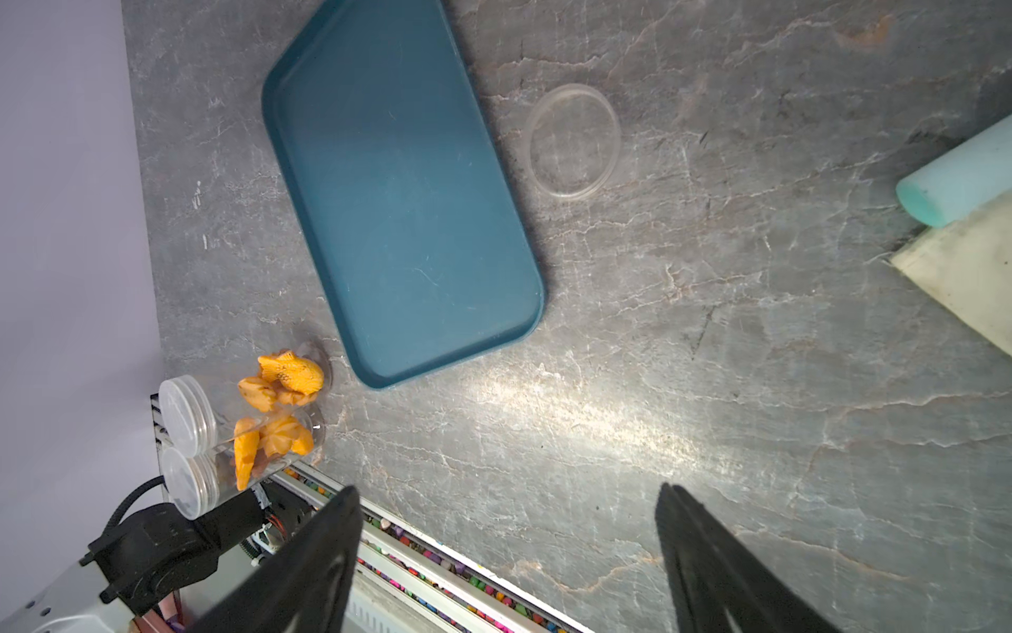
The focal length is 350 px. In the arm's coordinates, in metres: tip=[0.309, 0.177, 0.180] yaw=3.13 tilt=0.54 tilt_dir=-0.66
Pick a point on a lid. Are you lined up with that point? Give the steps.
Lid: at (571, 143)
Where the gripper would land: (616, 352)
Gap right in the picture ≈ -0.037 m
Gap up in the picture ≈ 0.132 m
Picture right, in the arm's axes = (cos(yaw), sin(yaw)) = (cos(3.13), sin(3.13)) = (-1.000, 0.012)
Picture up, in the arm's axes = (-sin(yaw), cos(yaw)) = (-0.012, -1.000)
Move = gap right × picture right + gap up × picture up = -0.037 × (-1.000, 0.012) + 0.132 × (-0.012, -1.000) = (0.035, -0.132) m
Target = tip + move = (0.309, 0.177) + (0.035, -0.132) = (0.344, 0.045) m
Length of the move = √(0.035² + (-0.132)²) = 0.137 m
Lined up (within 0.02 m)? 0.137 ≥ 0.02, so no
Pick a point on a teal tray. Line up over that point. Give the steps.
Teal tray: at (391, 170)
Where the gripper would land: (616, 352)
Gap right in the picture ≈ -0.194 m
Gap up in the picture ≈ 0.128 m
Picture right, in the arm's axes = (cos(yaw), sin(yaw)) = (cos(3.13), sin(3.13)) = (-1.000, 0.012)
Picture up, in the arm's axes = (-sin(yaw), cos(yaw)) = (-0.012, -1.000)
Move = gap right × picture right + gap up × picture up = -0.194 × (-1.000, 0.012) + 0.128 × (-0.012, -1.000) = (0.192, -0.130) m
Target = tip + move = (0.309, 0.177) + (0.192, -0.130) = (0.501, 0.047) m
Length of the move = √(0.192² + (-0.130)²) = 0.232 m
Lined up already (within 0.02 m)? 0.232 ≥ 0.02, so no
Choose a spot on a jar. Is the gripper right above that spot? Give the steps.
Jar: at (202, 486)
Where the gripper would land: (616, 352)
Gap right in the picture ≈ -0.325 m
Gap up in the picture ≈ -0.127 m
Picture right, in the arm's axes = (cos(yaw), sin(yaw)) = (cos(3.13), sin(3.13)) = (-1.000, 0.012)
Picture up, in the arm's axes = (-sin(yaw), cos(yaw)) = (-0.012, -1.000)
Move = gap right × picture right + gap up × picture up = -0.325 × (-1.000, 0.012) + (-0.127) × (-0.012, -1.000) = (0.327, 0.123) m
Target = tip + move = (0.309, 0.177) + (0.327, 0.123) = (0.636, 0.300) m
Length of the move = √(0.327² + 0.123²) = 0.349 m
Lined up (within 0.02 m)? 0.349 ≥ 0.02, so no
